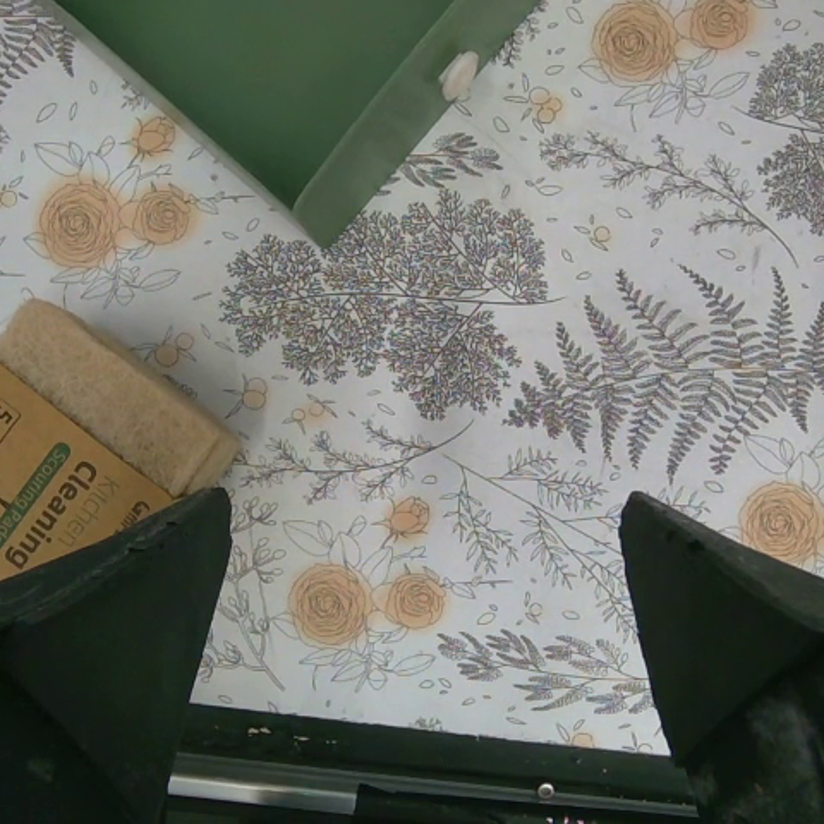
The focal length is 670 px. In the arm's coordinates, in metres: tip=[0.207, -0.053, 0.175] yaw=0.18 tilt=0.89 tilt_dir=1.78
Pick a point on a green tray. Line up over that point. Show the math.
Green tray: at (315, 93)
Going straight down, the gripper lands at: (435, 467)
Offset right in the picture ≈ -0.060 m
Offset up in the picture ≈ 0.178 m
Picture right, in the arm's axes = (cos(yaw), sin(yaw)) = (cos(0.18), sin(0.18)) = (0.984, 0.179)
Picture up, in the arm's axes = (-sin(yaw), cos(yaw)) = (-0.179, 0.984)
Move = offset right · picture right + offset up · picture up = -0.060 · (0.984, 0.179) + 0.178 · (-0.179, 0.984) = (-0.091, 0.164) m
Target = tip + move = (0.207, -0.053) + (-0.091, 0.164) = (0.116, 0.111) m
Distance to move = √((-0.091)² + 0.164²) = 0.188 m
Lined up before the move (within 0.02 m)? 0.188 ≥ 0.02, so no
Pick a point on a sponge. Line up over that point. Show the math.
Sponge: at (78, 368)
Going straight down, the gripper lands at: (435, 467)
Offset right in the picture ≈ -0.145 m
Offset up in the picture ≈ 0.041 m
Picture right, in the arm's axes = (cos(yaw), sin(yaw)) = (cos(0.18), sin(0.18)) = (0.984, 0.179)
Picture up, in the arm's axes = (-sin(yaw), cos(yaw)) = (-0.179, 0.984)
Move = offset right · picture right + offset up · picture up = -0.145 · (0.984, 0.179) + 0.041 · (-0.179, 0.984) = (-0.150, 0.014) m
Target = tip + move = (0.207, -0.053) + (-0.150, 0.014) = (0.057, -0.039) m
Distance to move = √((-0.150)² + 0.014²) = 0.151 m
Lined up before the move (within 0.02 m)? 0.151 ≥ 0.02, so no
